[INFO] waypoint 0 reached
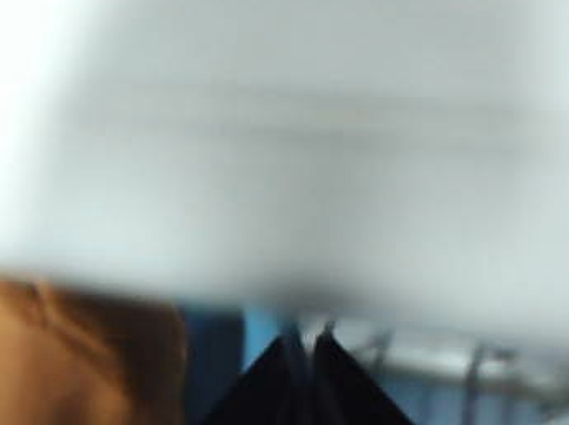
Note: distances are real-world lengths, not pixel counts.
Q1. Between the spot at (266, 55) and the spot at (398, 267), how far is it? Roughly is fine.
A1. 31 millimetres

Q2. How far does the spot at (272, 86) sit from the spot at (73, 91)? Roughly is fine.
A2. 27 millimetres

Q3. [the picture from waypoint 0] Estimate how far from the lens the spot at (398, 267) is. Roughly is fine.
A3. 91 millimetres

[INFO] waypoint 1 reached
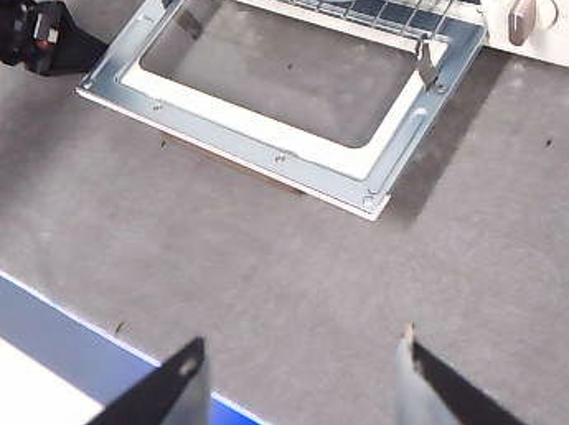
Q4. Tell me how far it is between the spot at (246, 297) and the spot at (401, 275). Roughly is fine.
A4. 111 millimetres

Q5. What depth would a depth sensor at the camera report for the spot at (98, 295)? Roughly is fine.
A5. 564 millimetres

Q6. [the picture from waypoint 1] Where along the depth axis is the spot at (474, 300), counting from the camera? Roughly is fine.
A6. 470 millimetres

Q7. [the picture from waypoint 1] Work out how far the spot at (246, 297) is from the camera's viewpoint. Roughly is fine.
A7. 524 millimetres

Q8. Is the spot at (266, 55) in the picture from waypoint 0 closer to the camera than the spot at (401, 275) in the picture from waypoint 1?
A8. Yes

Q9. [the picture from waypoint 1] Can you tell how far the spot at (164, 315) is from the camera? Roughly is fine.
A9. 538 millimetres

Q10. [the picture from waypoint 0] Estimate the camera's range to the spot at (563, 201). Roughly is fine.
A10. 87 millimetres

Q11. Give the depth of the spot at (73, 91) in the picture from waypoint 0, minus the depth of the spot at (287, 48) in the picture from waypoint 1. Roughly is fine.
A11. -524 millimetres

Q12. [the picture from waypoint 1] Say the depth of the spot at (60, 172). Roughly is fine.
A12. 635 millimetres

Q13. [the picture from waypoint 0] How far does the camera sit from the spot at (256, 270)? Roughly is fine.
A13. 95 millimetres

